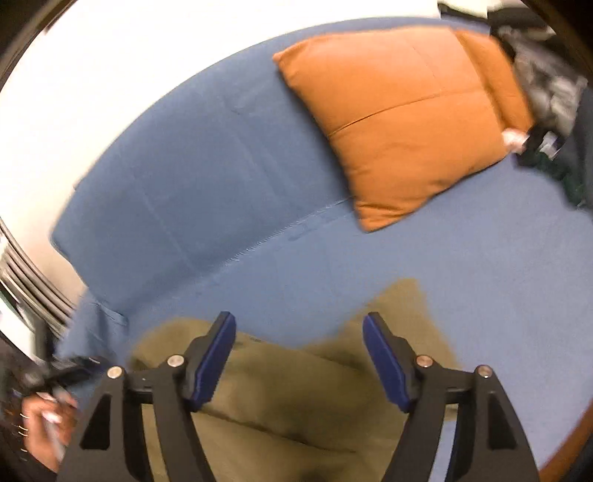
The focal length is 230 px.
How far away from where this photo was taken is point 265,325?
0.34 m

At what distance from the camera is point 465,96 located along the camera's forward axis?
0.23 m

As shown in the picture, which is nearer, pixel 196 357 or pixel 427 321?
pixel 196 357

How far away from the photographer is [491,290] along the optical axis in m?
0.23

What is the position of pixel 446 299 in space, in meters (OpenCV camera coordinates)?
(0.196, 0.064, 0.254)

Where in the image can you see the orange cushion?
(403, 118)

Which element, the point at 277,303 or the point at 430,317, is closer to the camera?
the point at 430,317

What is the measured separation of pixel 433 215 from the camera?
0.35 m

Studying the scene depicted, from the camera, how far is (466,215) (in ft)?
1.05

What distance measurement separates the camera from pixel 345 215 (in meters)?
0.44

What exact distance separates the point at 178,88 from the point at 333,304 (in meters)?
0.43

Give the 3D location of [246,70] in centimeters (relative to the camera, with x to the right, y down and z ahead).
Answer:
(-8.5, -29.0, 27.3)

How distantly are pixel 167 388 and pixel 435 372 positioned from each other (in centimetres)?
9.3

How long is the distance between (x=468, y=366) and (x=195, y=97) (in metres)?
0.54

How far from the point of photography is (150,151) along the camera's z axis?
304 millimetres

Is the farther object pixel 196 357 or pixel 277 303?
pixel 277 303

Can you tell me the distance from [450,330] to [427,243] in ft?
0.49

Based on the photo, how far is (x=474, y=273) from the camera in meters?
0.25
